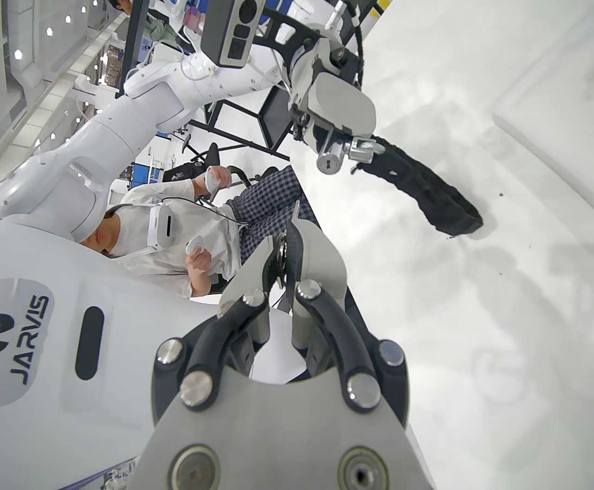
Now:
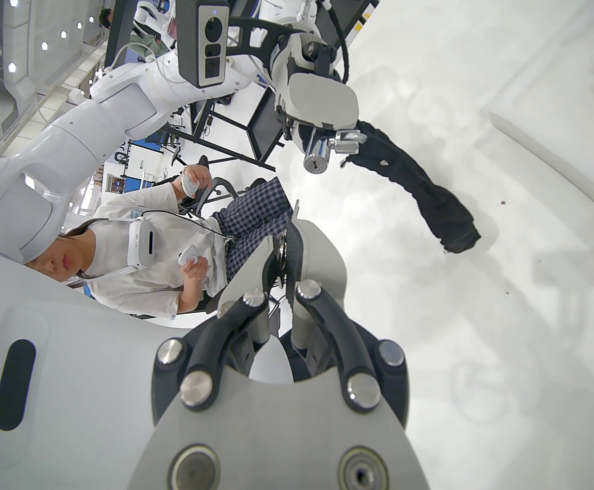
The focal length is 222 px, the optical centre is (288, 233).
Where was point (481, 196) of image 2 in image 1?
[482, 189]
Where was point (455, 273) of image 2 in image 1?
[455, 256]
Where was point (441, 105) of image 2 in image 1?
[449, 103]
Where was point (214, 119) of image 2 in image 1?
[224, 105]
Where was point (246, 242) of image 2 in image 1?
[259, 228]
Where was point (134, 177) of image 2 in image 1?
[142, 164]
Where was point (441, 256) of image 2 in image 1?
[445, 244]
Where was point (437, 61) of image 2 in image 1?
[447, 61]
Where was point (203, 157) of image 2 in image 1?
[213, 144]
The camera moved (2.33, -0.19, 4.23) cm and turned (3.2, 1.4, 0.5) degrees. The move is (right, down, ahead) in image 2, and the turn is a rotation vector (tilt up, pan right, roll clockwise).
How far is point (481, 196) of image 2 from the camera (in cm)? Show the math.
In image 1: (482, 189)
Lens distortion: too large to triangulate
Depth by eye ≈ 26.8 cm
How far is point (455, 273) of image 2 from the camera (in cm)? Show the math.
In image 1: (455, 256)
Lens distortion: too large to triangulate
Depth by eye ≈ 28.2 cm
